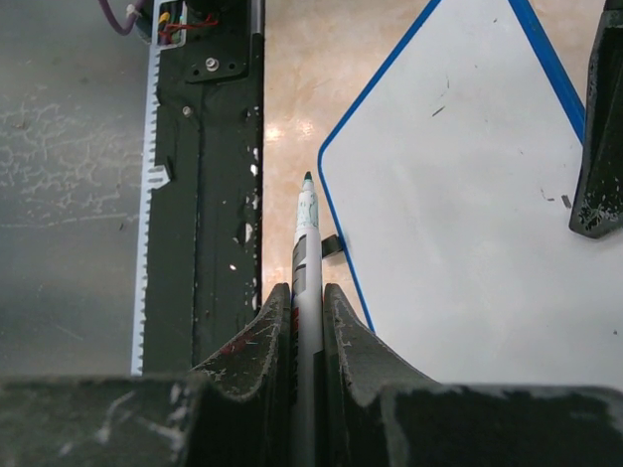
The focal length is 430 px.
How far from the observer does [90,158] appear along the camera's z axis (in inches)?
18.57

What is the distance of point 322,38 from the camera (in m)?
0.422

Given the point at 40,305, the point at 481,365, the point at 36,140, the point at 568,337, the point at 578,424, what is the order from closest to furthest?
the point at 578,424 → the point at 568,337 → the point at 481,365 → the point at 40,305 → the point at 36,140

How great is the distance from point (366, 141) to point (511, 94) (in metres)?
0.120

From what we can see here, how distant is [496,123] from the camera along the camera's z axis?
0.205 m

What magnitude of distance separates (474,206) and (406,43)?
107mm

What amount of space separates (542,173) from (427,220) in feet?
0.257

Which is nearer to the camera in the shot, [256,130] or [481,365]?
[481,365]

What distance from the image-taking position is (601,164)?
157 mm

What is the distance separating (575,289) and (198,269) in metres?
0.324

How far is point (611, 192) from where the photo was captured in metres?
0.155

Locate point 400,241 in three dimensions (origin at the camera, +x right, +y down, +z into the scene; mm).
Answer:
(59, 5, 281)

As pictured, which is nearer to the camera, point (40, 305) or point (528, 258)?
point (528, 258)

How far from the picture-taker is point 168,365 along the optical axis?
15.95 inches

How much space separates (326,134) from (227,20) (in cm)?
17.0

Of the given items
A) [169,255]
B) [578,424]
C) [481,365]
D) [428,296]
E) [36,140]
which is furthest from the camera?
[36,140]

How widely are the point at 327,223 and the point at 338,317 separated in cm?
27.2

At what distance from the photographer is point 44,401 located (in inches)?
1.29

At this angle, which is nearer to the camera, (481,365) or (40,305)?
(481,365)

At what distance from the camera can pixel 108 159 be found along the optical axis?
46.4 cm

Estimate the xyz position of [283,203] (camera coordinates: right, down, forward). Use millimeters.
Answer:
(-26, -28, 405)

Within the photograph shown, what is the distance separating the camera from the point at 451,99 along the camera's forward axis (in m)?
0.229

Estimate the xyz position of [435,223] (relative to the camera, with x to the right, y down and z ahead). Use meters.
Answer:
(0.073, -0.006, 0.250)
